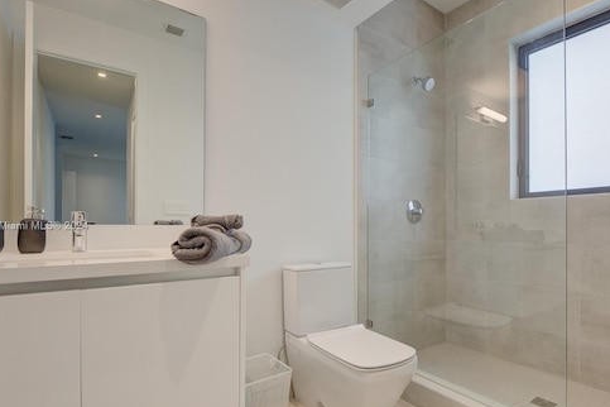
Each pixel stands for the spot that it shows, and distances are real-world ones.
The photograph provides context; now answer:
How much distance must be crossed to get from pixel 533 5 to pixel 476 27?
0.33 meters

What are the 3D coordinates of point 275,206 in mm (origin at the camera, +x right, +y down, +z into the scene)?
(-148, 23, 1836)

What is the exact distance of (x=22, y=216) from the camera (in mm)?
1302

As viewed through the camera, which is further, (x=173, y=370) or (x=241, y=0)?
(x=241, y=0)

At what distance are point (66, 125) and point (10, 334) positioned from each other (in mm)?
916

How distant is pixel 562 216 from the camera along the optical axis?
5.08ft

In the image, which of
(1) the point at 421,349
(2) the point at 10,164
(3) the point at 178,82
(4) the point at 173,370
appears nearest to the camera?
(4) the point at 173,370

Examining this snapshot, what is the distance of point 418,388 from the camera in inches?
67.2

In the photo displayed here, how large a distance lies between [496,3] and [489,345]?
2308 mm

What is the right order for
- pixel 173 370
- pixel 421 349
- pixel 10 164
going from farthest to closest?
pixel 421 349
pixel 10 164
pixel 173 370

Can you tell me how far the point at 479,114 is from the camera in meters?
2.07

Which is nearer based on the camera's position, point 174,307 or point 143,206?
point 174,307

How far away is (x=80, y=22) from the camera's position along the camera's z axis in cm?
147

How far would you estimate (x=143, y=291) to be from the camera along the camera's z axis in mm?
954

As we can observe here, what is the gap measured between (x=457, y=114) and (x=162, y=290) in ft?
6.66

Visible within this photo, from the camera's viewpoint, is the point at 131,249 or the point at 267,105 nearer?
the point at 131,249

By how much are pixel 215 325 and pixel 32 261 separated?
0.52 m

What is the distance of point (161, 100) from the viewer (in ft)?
5.24

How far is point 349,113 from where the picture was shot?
2144mm

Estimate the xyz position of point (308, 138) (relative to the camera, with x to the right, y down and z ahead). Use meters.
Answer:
(0.03, -0.36, 1.97)

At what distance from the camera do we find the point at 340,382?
4.51ft

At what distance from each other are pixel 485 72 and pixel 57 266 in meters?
2.21

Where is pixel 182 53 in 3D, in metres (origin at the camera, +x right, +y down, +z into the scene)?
(-0.55, -0.67, 1.65)
